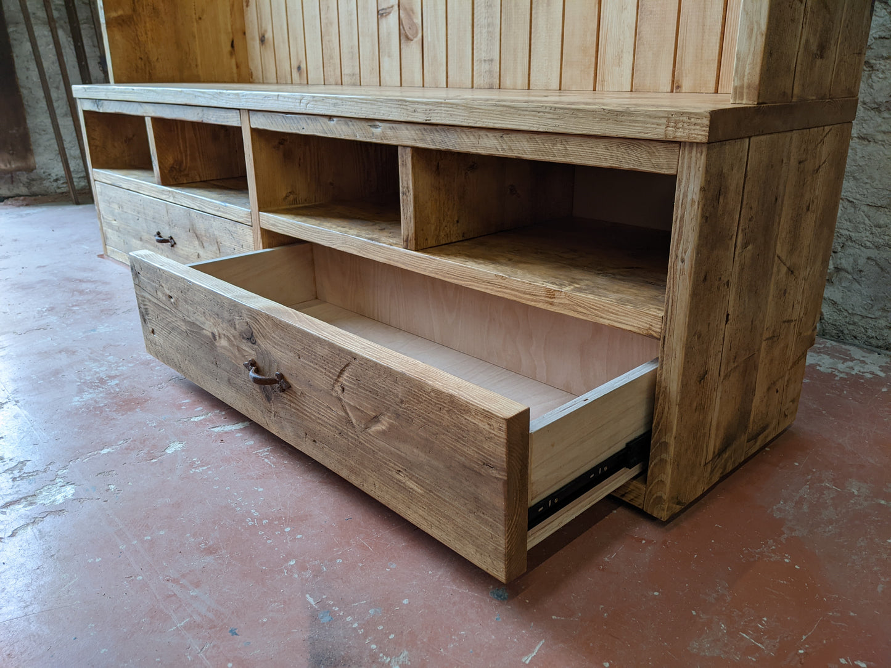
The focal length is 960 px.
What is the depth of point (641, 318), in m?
1.293
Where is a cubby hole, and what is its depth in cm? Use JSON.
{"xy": [547, 231], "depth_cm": 170.6}
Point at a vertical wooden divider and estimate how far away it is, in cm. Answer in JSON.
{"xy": [476, 194], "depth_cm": 165.3}
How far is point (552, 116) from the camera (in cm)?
129.0
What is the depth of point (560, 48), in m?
1.717
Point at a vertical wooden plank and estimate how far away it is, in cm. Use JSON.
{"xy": [695, 321], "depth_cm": 126.2}
